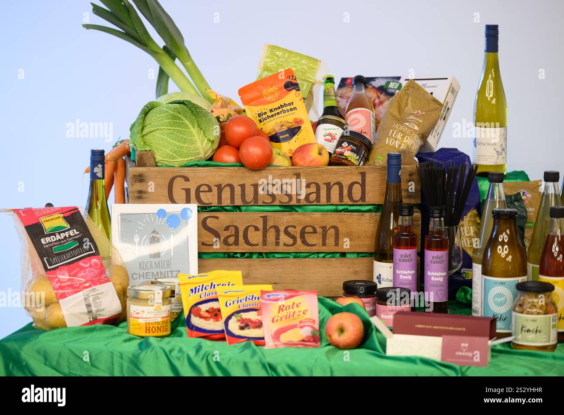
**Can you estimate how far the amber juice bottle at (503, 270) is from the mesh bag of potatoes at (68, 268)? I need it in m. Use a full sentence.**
The real-world distance between the mesh bag of potatoes at (68, 268) and the amber juice bottle at (503, 270) is approximately 0.85 meters.

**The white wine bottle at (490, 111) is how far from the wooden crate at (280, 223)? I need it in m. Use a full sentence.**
The wooden crate at (280, 223) and the white wine bottle at (490, 111) are 0.56 meters apart.

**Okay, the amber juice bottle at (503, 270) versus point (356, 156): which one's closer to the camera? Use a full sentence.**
In the comparison between the amber juice bottle at (503, 270) and point (356, 156), the closer to the camera is the amber juice bottle at (503, 270).

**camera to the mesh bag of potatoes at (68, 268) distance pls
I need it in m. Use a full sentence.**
Seen from the camera, the mesh bag of potatoes at (68, 268) lies at a depth of 1.80 meters.

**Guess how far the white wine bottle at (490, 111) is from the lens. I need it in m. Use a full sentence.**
The depth at the white wine bottle at (490, 111) is 2.07 meters.

